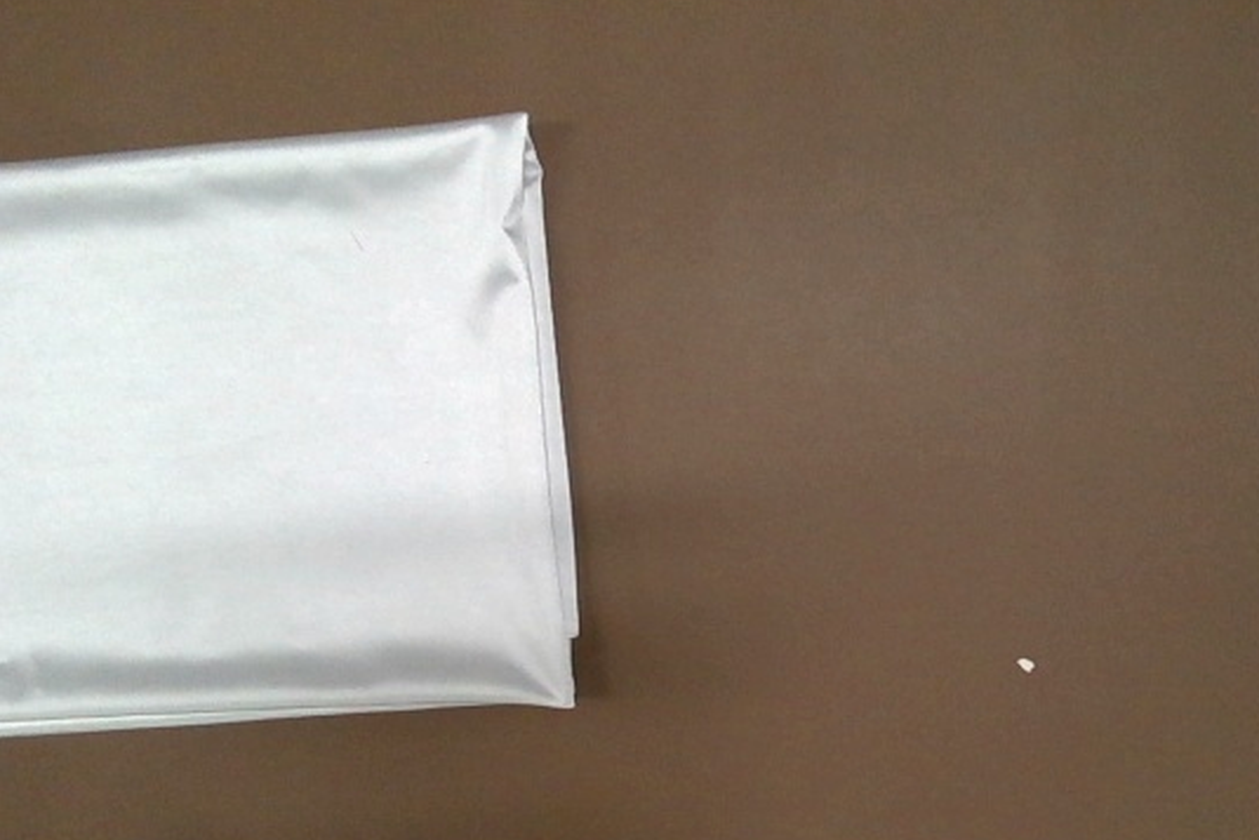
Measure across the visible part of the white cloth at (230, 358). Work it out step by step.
True size ≈ 34.9 cm
Edges: (219, 146), (251, 719)
Apparent size = √((251 − 219)² + (719 − 146)²) = 574 px
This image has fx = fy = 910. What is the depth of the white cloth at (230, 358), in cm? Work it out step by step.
Distance = focal length × true size ÷ apparent size = 910 × 34.9 ÷ 574 = 55.3 cm
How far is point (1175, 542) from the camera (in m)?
0.545
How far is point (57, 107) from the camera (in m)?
0.537
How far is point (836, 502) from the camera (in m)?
0.550
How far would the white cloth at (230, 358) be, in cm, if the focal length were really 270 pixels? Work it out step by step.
Distance = focal length × true size ÷ apparent size = 270 × 34.9 ÷ 574 = 16.4 cm
